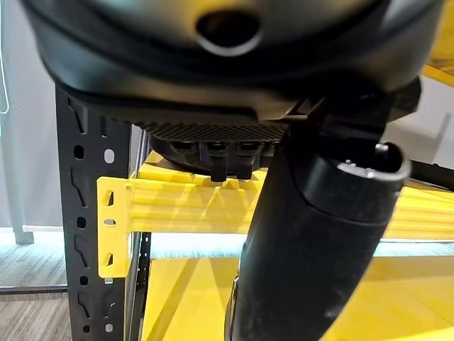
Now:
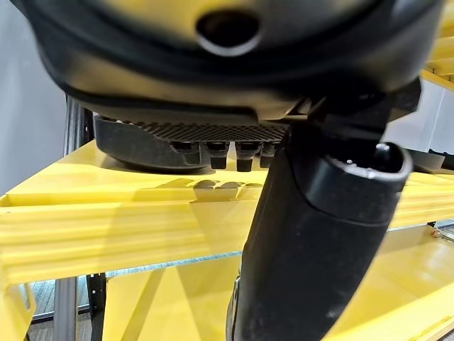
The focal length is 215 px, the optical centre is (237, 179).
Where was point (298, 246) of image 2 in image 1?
on the gripper
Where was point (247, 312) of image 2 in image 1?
on the gripper
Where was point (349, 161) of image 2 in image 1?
on the gripper
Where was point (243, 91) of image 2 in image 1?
on the gripper
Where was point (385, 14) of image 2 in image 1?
on the gripper
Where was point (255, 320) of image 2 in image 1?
on the gripper
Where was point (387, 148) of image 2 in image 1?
on the gripper
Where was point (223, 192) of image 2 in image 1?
hidden
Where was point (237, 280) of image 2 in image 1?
on the gripper
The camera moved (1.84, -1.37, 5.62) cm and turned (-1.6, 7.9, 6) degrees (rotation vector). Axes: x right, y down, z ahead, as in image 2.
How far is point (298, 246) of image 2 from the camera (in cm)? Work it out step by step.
In image 1: it moves with the camera, so can't triangulate
Depth ≈ 6.0 cm
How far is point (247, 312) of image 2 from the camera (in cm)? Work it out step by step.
In image 1: it moves with the camera, so can't triangulate
Depth ≈ 7.6 cm
